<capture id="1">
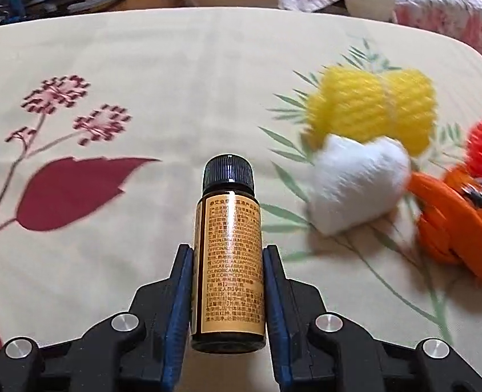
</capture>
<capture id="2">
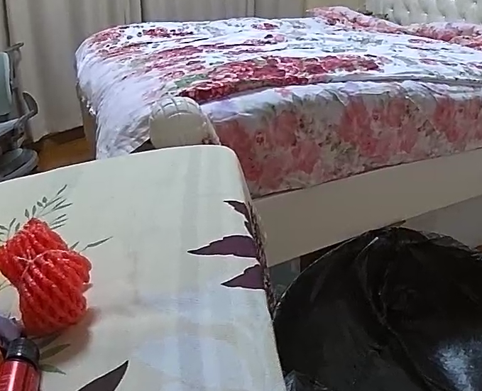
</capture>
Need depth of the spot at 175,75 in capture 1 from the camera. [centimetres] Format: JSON {"result_cm": 25.6}
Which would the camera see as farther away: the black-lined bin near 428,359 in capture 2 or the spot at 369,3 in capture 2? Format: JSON {"result": "spot at 369,3 in capture 2"}
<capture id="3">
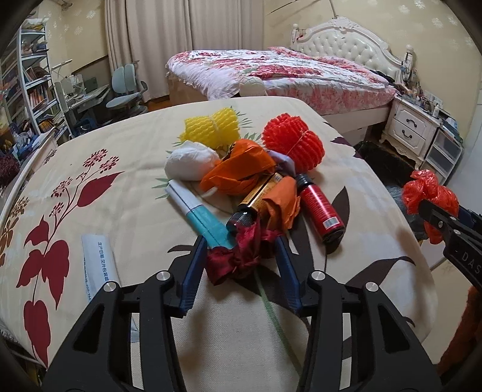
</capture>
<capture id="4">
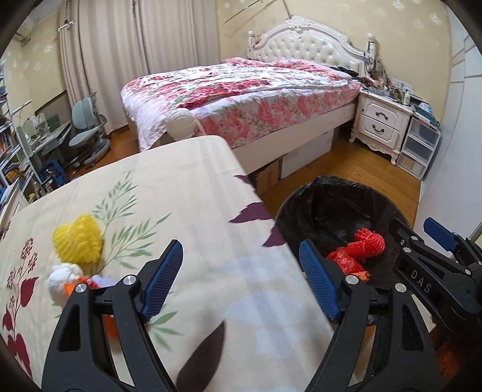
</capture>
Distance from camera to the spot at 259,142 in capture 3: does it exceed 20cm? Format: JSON {"result": true}
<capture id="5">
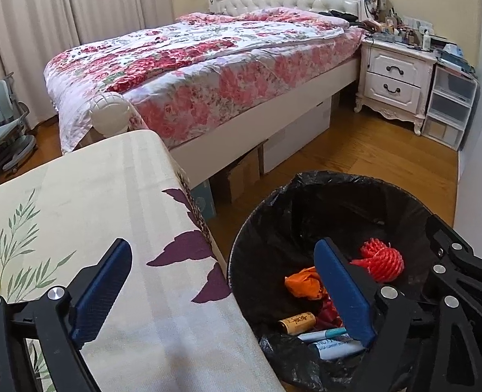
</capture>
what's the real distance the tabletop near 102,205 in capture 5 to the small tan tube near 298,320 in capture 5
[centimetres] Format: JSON {"result_cm": 24.0}
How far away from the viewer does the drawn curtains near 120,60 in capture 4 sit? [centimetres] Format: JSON {"result_cm": 164.0}
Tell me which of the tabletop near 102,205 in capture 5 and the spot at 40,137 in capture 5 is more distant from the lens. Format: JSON {"result": "spot at 40,137 in capture 5"}
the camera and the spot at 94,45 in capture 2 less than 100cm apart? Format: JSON {"result": false}
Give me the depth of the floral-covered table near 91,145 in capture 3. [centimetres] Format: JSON {"result_cm": 30.3}
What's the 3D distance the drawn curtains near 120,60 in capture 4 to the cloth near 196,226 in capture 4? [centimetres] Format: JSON {"result_cm": 286.9}
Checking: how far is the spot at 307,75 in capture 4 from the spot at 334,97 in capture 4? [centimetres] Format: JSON {"result_cm": 23.6}
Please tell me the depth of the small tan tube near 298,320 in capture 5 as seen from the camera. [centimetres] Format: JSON {"result_cm": 25.2}
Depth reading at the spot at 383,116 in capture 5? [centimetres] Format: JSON {"result_cm": 157.7}
